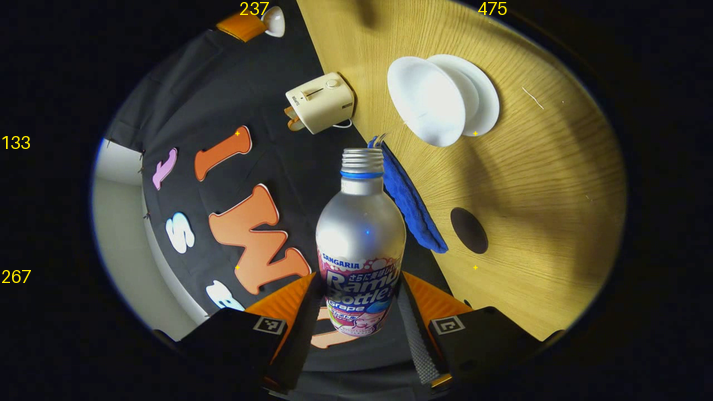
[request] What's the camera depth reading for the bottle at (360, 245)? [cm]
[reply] 9.3 cm
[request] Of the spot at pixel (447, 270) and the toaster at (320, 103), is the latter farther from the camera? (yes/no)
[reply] no
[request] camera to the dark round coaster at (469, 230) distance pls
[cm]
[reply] 24.3 cm
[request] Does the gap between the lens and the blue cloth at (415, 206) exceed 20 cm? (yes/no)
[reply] yes
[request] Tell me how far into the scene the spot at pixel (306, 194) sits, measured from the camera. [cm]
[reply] 54.1 cm
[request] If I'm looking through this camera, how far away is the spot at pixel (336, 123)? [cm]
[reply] 51.8 cm
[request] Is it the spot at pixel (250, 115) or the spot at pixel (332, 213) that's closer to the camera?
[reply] the spot at pixel (332, 213)
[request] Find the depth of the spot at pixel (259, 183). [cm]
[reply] 54.6 cm
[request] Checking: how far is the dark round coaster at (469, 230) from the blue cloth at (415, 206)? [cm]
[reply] 17.1 cm
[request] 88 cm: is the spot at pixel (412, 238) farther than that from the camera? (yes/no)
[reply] no
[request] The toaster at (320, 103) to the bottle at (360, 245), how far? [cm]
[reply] 42.3 cm
